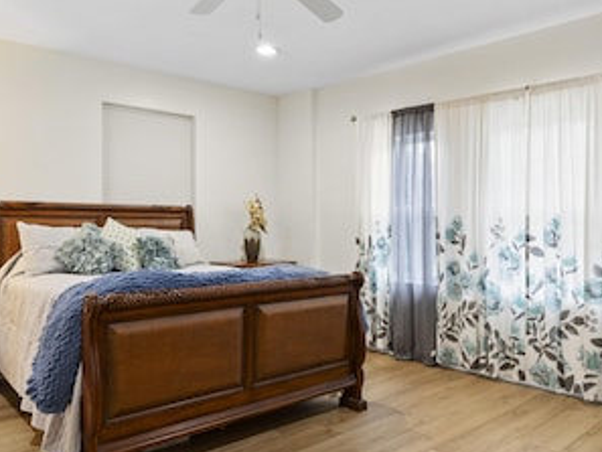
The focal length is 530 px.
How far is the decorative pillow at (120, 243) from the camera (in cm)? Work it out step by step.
Edge pixels: (109, 217), (134, 270)
Actual size ≈ 44.7 cm
Size in the image = √((134 - 109)² + (270 - 217)²) = 59 px
Distance = focal length × actual size / size in the image = 530 × 44.7 / 59 = 401.5 cm
